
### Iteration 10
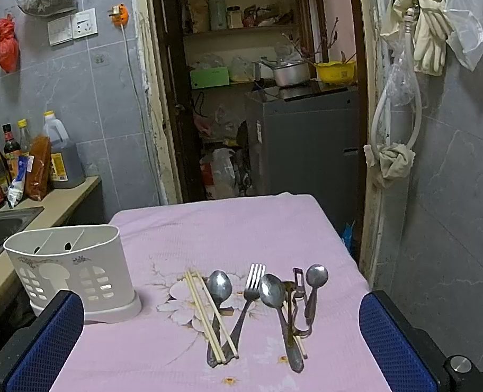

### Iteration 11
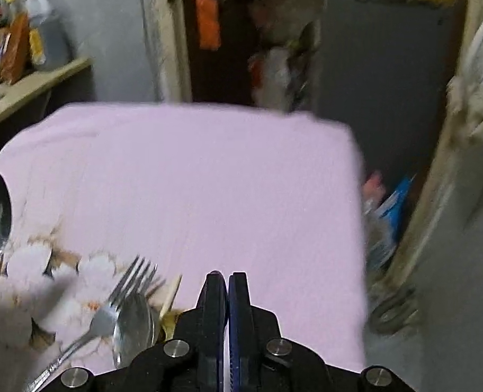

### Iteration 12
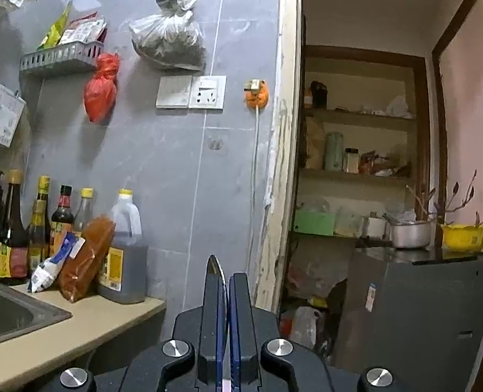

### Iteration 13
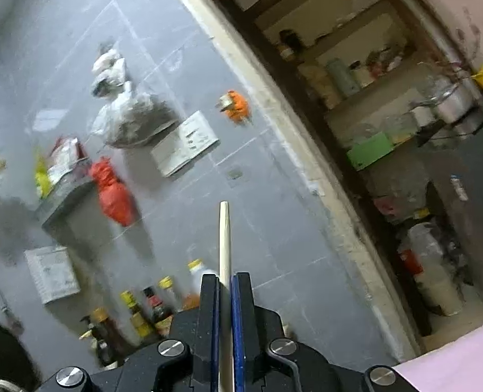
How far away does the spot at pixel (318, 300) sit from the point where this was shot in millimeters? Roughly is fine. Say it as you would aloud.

seven hundred fifteen millimetres

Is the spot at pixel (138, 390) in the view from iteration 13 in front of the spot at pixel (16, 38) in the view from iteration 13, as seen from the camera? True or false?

true

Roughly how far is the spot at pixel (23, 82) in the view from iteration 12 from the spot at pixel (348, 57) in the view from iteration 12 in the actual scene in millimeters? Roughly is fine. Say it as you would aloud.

one thousand eight hundred fifty-five millimetres

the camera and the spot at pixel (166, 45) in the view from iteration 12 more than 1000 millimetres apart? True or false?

false

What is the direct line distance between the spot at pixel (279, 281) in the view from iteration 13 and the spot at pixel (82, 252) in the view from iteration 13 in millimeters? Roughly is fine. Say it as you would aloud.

six hundred fifty-four millimetres

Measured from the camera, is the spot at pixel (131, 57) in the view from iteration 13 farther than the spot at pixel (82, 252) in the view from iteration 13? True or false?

false

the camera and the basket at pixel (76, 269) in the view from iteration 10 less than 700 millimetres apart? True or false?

true

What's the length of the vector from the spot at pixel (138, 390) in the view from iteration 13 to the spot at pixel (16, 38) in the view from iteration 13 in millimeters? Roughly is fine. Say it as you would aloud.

one thousand four hundred sixty-two millimetres

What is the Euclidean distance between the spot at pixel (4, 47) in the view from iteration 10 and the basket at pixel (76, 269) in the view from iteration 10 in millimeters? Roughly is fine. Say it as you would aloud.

eight hundred sixty-five millimetres

